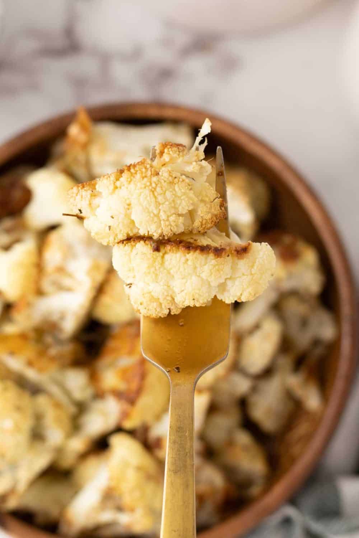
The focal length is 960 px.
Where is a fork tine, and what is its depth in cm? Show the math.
Pixel: (221, 190)
Endpoints: (218, 146), (227, 236)
Apparent size = sqrt((227 - 218)^2 + (236 - 146)^2) = 90 px
True size: about 2.6 cm
Depth = focal length * true size / apparent size = 960 * 2.6 / 90 = 27.7 cm
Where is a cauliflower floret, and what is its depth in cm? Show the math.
Pixel: (191, 272)
Endpoints: (119, 273), (274, 267)
Apparent size = sqrt((274 - 119)^2 + (273 - 267)^2) = 155 px
True size: about 4.1 cm
Depth = focal length * true size / apparent size = 960 * 4.1 / 155 = 25.4 cm
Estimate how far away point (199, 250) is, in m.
0.247
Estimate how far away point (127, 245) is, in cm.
25.2
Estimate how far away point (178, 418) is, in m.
0.258
